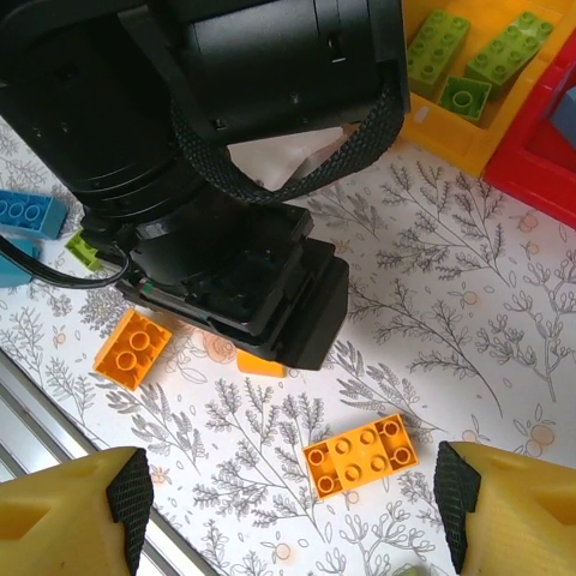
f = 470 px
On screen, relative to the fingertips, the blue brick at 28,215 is higher.
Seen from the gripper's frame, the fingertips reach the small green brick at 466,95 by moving 5.1 in right, 2.2 in up and 11.3 in forward.
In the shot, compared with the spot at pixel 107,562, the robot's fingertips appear higher.
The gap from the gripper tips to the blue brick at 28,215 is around 14.3 in.
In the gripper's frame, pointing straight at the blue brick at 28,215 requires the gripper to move down.
